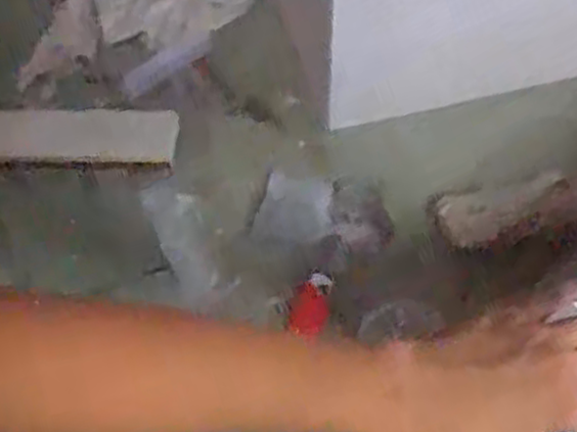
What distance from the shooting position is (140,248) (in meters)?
0.804

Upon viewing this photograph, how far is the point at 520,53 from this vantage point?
2.806 ft

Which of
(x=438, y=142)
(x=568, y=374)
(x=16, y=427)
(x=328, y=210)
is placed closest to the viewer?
(x=16, y=427)

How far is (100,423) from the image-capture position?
0.386m

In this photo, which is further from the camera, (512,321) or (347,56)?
(347,56)

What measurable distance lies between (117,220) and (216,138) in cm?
15.3

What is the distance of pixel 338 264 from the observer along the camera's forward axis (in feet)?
2.499

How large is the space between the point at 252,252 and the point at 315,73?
1.178 feet

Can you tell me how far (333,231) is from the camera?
775 millimetres

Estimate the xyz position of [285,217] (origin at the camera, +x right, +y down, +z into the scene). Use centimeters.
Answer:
(-0.3, 0.1, 79.6)

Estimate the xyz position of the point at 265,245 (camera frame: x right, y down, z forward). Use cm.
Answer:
(-2.4, 3.0, 78.7)

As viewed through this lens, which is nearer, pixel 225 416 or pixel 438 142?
pixel 225 416

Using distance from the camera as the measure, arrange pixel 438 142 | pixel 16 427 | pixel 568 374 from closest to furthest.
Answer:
pixel 16 427 < pixel 568 374 < pixel 438 142

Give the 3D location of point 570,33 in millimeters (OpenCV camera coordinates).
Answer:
(307, -199, 845)

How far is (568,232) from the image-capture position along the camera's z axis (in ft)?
2.470

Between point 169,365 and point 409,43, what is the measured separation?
0.545 metres

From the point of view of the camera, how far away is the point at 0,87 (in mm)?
940

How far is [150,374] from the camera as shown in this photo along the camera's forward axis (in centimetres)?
38.4

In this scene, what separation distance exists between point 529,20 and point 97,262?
526 millimetres

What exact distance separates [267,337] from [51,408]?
113mm

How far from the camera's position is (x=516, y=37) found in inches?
33.06

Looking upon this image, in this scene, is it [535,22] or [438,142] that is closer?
[535,22]

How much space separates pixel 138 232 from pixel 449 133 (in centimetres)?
37.9
